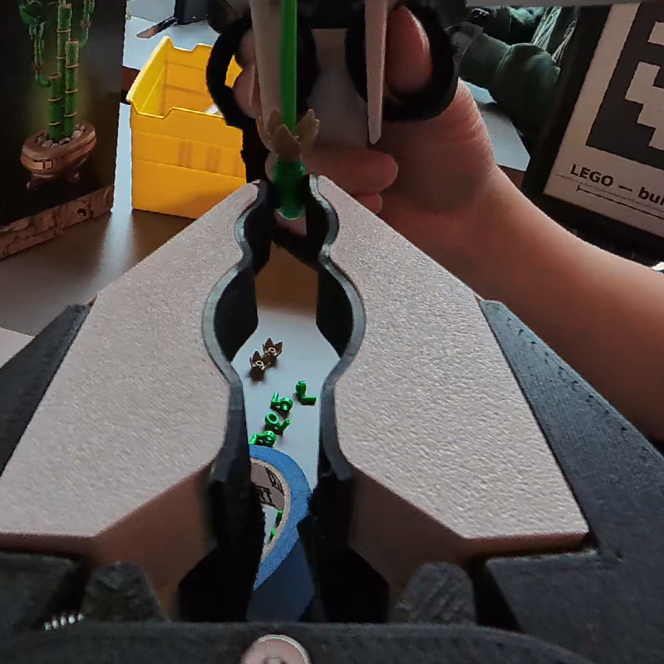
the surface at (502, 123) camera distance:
95 centimeters
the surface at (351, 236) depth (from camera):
11 centimeters
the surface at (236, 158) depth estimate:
49 centimeters
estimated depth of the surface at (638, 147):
63 centimeters
